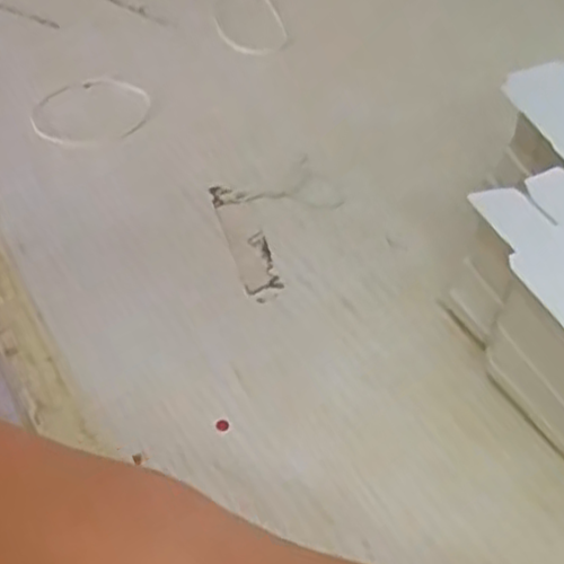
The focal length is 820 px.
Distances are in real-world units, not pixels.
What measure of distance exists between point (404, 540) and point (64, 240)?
18.7cm

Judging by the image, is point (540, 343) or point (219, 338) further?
point (219, 338)

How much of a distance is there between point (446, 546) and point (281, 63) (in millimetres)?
284

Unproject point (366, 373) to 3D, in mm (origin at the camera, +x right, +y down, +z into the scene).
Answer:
(32, 35, 317)

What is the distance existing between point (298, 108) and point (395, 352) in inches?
6.17

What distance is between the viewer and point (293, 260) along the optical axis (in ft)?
1.170

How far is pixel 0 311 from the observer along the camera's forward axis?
0.327 meters

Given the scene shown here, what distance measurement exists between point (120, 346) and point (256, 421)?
0.060 m

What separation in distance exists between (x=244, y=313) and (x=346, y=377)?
0.050m

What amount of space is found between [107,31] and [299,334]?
23.9cm

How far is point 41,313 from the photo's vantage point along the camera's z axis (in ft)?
1.066

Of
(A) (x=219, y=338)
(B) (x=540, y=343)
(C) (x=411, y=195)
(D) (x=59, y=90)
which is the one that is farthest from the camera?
(D) (x=59, y=90)

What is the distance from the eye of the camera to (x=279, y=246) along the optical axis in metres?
0.361

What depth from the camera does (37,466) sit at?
8.31 inches

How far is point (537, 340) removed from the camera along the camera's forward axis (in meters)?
0.281

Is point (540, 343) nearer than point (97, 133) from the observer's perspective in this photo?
Yes

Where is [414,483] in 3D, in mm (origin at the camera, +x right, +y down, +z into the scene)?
(45, 69, 283)

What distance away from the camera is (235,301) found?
13.17 inches

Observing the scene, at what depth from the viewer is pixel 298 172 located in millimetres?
391

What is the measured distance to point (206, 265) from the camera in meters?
0.345

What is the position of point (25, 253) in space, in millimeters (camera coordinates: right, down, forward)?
(-108, -12, 346)

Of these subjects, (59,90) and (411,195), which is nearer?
(411,195)

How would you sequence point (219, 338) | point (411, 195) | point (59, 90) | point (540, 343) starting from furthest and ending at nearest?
point (59, 90) > point (411, 195) > point (219, 338) > point (540, 343)
